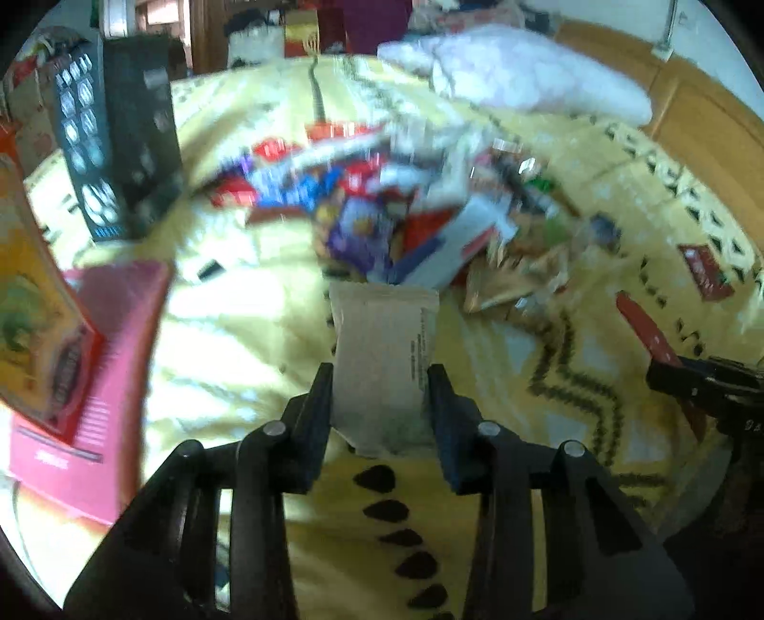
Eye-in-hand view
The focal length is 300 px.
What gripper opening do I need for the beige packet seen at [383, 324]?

3.5 cm.

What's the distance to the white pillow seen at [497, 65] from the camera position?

51.6 cm.

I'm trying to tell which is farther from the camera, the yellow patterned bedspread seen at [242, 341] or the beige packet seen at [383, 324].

The yellow patterned bedspread.

